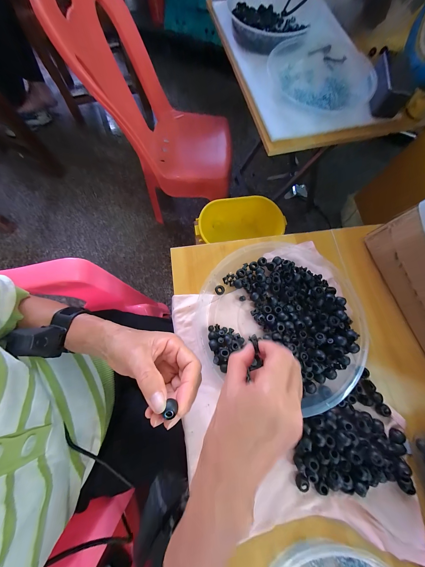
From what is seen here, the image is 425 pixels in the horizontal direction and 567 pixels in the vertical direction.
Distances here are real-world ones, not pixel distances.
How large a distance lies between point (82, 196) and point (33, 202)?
230 millimetres

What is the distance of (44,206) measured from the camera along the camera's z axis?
0.93 metres

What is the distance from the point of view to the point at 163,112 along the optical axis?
734 mm

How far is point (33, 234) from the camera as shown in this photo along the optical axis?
35.83 inches

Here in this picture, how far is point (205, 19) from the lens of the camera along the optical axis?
40.62 inches

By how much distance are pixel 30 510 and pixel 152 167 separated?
72.6cm

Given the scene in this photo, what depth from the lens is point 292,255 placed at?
0.33 meters

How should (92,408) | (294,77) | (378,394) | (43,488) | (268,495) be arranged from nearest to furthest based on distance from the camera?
(43,488) → (268,495) → (378,394) → (92,408) → (294,77)

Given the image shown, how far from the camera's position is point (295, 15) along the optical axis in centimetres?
47.3

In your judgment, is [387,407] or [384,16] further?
[384,16]

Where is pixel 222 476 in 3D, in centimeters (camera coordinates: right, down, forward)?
(0.8, 15.0, 14.5)

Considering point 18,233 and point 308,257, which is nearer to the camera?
point 308,257

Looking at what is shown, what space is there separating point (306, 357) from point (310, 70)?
2.133 feet

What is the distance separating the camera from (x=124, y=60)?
1.04 meters

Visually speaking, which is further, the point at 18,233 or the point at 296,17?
the point at 18,233

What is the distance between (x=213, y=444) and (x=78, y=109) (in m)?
1.54

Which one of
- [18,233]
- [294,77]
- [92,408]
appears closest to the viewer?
[92,408]

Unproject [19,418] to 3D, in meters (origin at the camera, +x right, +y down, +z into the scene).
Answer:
(-0.198, 0.139, 0.194)

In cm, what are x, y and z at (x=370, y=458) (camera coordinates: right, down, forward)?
(18.7, 20.8, 21.9)

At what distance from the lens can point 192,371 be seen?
7.45 inches

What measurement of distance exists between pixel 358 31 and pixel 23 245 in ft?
4.76

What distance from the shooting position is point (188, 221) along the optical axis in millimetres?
970

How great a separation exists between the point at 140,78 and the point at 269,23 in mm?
409
